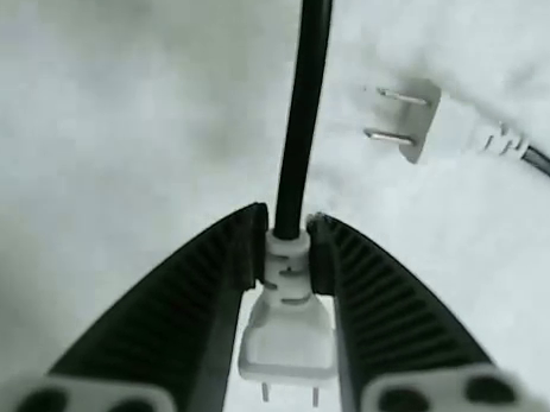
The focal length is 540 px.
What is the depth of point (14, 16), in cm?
14.6
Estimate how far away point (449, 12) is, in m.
0.16
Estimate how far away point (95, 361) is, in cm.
8.3
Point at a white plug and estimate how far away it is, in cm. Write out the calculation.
Location: (289, 337)
Edges: (288, 241), (288, 384)
Apparent size = 384 - 241 = 143 px
Physical size ≈ 3.3 cm
Depth = focal length · physical size / apparent size = 540 · 3.3 / 143 = 12.5 cm
